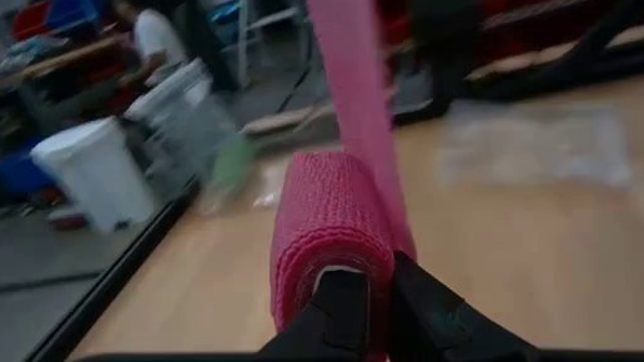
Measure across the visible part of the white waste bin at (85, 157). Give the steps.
True size ≈ 60.4 cm
Edges: (70, 129), (115, 226)
Apparent size = √((115 − 70)² + (226 − 129)²) = 107 px
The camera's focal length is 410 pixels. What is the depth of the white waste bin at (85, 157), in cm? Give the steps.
Depth = focal length × true size / apparent size = 410 × 60.4 / 107 = 231.4 cm
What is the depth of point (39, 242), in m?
2.672
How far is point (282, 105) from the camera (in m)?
3.538
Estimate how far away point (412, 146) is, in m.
0.494
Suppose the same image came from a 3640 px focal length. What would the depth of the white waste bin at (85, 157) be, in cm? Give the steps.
Depth = focal length × true size / apparent size = 3640 × 60.4 / 107 = 2054.7 cm
